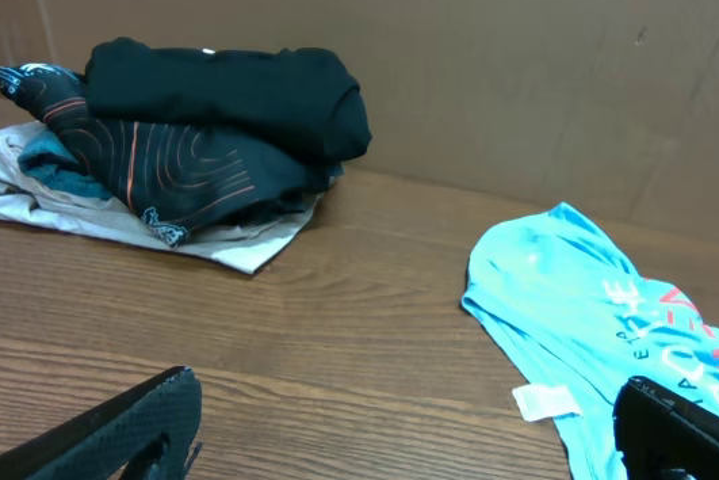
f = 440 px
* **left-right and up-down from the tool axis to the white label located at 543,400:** right by 3.8 inches and down by 7.0 inches
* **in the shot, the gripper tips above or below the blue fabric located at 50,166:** below
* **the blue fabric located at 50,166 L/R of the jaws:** left
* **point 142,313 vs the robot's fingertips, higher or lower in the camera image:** higher
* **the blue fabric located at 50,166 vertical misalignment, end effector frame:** down by 1.2 inches
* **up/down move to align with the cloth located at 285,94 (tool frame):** up by 0.6 inches
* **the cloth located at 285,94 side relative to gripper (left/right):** left
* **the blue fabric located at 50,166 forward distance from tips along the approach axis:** 10.5 inches
